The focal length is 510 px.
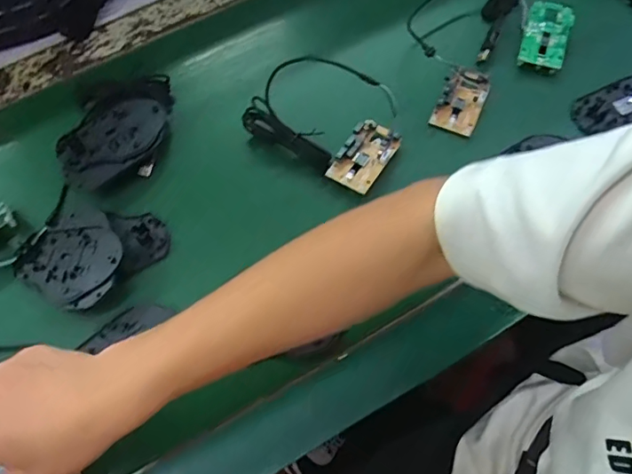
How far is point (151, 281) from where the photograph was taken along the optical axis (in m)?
0.475

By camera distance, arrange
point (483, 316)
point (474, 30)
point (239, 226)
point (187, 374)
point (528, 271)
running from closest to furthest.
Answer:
1. point (528, 271)
2. point (187, 374)
3. point (483, 316)
4. point (239, 226)
5. point (474, 30)

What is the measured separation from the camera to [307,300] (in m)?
0.341

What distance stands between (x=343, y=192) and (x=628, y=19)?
1.251ft

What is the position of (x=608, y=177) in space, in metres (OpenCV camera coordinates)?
(0.142, -0.029, 0.248)

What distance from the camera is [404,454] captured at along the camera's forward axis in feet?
1.971

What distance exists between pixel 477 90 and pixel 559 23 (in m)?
0.123

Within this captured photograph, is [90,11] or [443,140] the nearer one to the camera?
[443,140]

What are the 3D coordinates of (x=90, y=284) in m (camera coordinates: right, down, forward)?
(-0.198, 0.042, 0.449)

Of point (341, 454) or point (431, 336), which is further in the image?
point (341, 454)

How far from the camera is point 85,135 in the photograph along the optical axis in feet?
1.725

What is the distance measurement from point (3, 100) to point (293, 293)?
44.4 centimetres

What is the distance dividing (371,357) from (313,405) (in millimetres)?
64

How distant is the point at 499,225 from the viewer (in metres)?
0.287

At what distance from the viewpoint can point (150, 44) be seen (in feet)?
1.913

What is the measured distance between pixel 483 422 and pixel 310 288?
33.3 cm

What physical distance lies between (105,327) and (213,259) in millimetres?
114

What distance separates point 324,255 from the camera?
33.7 cm

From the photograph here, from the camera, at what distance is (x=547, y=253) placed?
272 millimetres

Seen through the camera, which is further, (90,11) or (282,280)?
(90,11)

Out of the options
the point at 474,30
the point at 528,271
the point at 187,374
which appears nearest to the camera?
the point at 528,271

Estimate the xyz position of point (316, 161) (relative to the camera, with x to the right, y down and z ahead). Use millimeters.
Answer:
(0, -74, 504)

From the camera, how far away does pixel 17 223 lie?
49.6 centimetres
